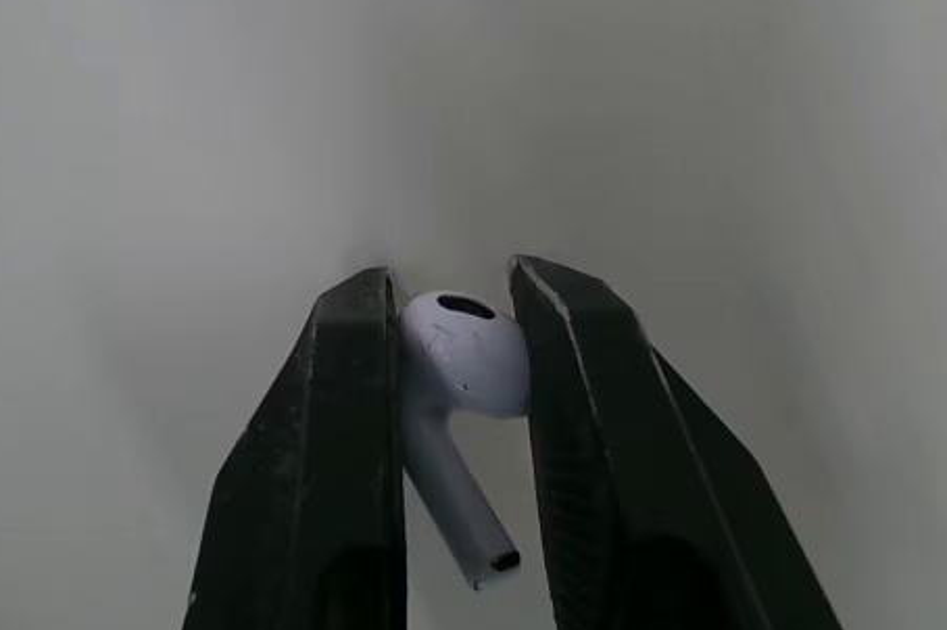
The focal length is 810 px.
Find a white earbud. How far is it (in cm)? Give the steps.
Location: (462, 370)
Endpoints: (463, 294), (468, 582)
Span in the image = √((468 - 463)² + (582 - 294)²) = 288 px
Physical span ≈ 2.9 cm
Depth = focal length · physical span / span in the image = 810 · 2.9 / 288 = 8.2 cm
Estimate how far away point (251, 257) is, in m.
0.10
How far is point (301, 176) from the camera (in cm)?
10.2
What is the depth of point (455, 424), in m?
0.10
